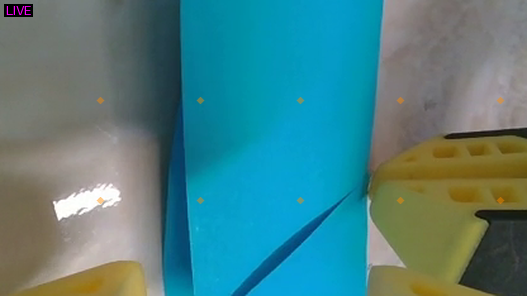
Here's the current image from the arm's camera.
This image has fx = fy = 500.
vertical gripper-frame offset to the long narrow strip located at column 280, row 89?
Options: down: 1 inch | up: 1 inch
up: 1 inch
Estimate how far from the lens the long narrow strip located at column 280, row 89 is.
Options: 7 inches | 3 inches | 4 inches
4 inches
